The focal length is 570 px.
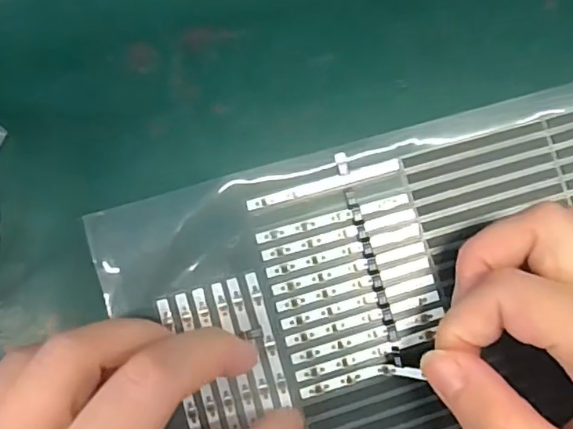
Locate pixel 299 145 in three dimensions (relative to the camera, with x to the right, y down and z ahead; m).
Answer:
(0.005, -0.027, 0.219)

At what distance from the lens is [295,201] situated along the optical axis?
0.22 meters

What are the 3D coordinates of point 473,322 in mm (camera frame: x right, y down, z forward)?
(61, 35, 184)

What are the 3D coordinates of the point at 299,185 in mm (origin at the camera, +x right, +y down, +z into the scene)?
(5, -11, 216)

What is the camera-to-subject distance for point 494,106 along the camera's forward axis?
228 mm

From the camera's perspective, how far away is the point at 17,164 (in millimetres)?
210

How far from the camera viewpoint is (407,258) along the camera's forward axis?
0.709ft

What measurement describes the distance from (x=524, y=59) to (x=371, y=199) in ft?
0.29

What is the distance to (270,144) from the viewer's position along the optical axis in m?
0.22

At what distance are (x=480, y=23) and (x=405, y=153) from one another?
0.212 ft

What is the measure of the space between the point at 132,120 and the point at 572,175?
174 millimetres

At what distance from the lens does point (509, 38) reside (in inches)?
9.12

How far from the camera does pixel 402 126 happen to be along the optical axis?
0.22 m

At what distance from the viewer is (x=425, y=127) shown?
0.738 ft

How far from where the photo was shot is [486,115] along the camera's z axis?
228 mm

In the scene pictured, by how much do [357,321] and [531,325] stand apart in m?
0.06

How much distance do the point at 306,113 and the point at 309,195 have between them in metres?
0.03

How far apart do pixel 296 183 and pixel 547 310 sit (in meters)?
0.10
